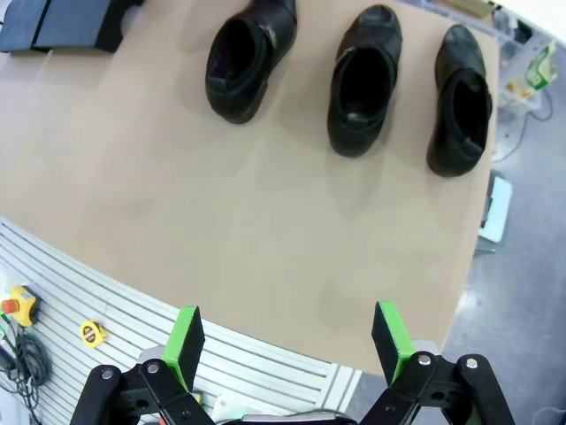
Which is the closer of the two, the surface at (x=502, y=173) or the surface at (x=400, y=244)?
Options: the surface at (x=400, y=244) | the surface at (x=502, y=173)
the surface at (x=400, y=244)
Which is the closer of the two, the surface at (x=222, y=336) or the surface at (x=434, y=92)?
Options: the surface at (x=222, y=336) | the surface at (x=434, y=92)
the surface at (x=434, y=92)
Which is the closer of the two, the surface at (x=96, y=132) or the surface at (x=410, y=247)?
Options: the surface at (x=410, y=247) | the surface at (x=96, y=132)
the surface at (x=410, y=247)
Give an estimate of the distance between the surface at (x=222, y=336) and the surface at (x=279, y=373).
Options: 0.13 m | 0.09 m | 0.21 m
0.13 m
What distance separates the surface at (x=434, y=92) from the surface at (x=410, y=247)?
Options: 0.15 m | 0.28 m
0.28 m
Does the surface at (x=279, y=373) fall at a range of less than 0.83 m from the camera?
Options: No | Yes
Yes
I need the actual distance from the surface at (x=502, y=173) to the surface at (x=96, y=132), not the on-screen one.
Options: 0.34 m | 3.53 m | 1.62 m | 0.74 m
1.62 m
